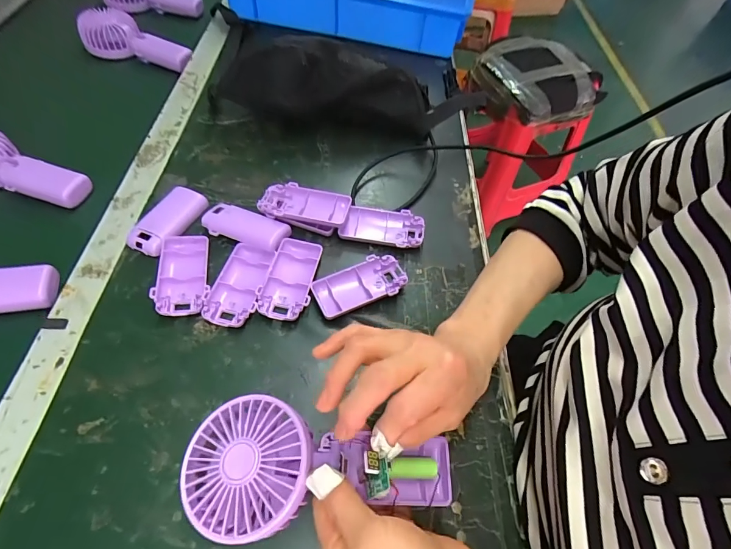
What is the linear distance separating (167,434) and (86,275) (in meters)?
0.199

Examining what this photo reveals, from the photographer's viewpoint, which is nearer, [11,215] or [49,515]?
[49,515]

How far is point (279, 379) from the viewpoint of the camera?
1.104ft

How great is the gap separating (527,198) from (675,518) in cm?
133.6

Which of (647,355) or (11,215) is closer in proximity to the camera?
(647,355)

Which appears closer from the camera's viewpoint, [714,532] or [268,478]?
[714,532]

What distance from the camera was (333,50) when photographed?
0.539 metres

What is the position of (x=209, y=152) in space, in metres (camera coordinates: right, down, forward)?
(-0.210, -0.163, 0.517)

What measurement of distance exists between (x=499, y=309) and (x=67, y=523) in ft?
1.174

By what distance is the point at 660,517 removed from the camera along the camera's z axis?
17.7 centimetres

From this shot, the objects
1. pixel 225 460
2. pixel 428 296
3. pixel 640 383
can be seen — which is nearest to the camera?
pixel 640 383

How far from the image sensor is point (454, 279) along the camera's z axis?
16.24 inches

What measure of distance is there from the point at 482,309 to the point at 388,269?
126mm

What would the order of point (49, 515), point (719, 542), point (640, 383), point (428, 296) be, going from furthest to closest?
point (428, 296)
point (49, 515)
point (640, 383)
point (719, 542)

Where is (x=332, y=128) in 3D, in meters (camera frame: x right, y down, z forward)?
(-0.045, -0.199, 0.526)

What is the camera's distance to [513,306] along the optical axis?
11.97 inches

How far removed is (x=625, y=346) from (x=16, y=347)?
1.691ft

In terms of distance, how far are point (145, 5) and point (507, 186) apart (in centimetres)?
109.1

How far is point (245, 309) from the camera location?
14.47 inches

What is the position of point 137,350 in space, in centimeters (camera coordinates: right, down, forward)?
(-20.8, 7.0, 34.5)

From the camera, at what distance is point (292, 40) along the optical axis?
50.6 cm

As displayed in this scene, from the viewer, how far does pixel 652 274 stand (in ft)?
0.757

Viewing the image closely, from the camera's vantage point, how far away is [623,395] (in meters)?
0.218
